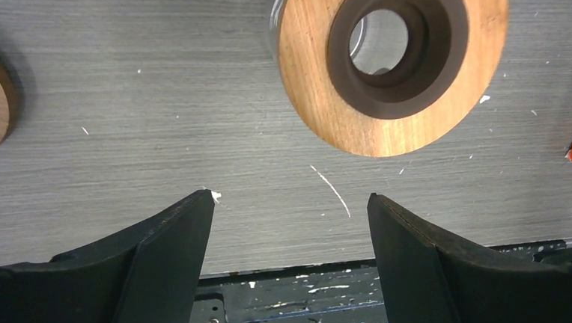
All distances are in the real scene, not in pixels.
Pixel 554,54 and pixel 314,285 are 35 centimeters apart.
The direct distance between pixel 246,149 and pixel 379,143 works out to 17 centimeters.
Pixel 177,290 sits 11 centimeters from the camera.
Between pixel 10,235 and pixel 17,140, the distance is 10 centimeters.
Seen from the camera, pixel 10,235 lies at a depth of 30 centimeters.
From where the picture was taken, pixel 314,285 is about 38 centimeters away.
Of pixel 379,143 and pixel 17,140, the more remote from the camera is pixel 17,140.
